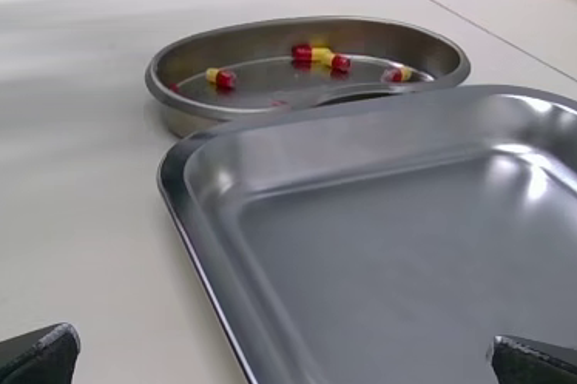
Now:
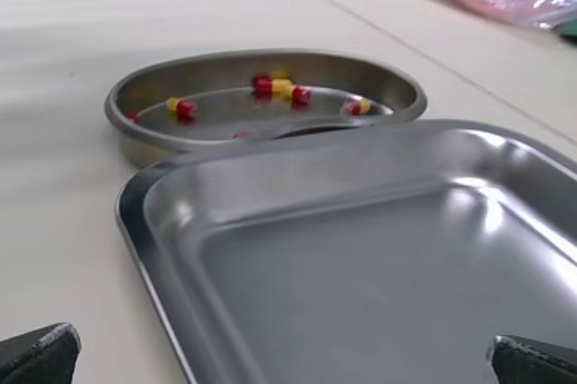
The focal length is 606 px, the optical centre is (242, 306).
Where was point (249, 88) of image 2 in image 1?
[288, 57]
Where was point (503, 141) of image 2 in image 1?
[549, 105]
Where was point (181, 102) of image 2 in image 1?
[220, 72]
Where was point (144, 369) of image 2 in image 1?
[186, 334]
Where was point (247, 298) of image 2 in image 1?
[287, 265]
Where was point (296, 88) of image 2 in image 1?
[336, 57]
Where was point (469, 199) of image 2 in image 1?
[513, 166]
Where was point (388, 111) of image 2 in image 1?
[429, 78]
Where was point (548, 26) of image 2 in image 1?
out of view
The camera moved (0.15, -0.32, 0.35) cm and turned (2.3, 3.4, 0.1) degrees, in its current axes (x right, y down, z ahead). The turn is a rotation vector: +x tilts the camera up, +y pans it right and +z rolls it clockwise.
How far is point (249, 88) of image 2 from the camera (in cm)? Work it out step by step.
Match in image 1: (288, 57)
Lens distortion: small
Corrected for the turn = (288, 57) rotated by (-2.3, -3.4, -0.1) degrees = (251, 86)
Shift in x = 251 − 249 = 2 px, too small to triangulate
Estimated depth ≈ 37.6 cm
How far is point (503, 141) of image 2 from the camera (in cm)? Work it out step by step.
Match in image 1: (549, 105)
Lens distortion: small
Corrected for the turn = (549, 105) rotated by (-2.3, -3.4, -0.1) degrees = (501, 136)
Shift in y = 136 − 141 = -5 px, too small to triangulate
Estimated depth ≈ 28.9 cm
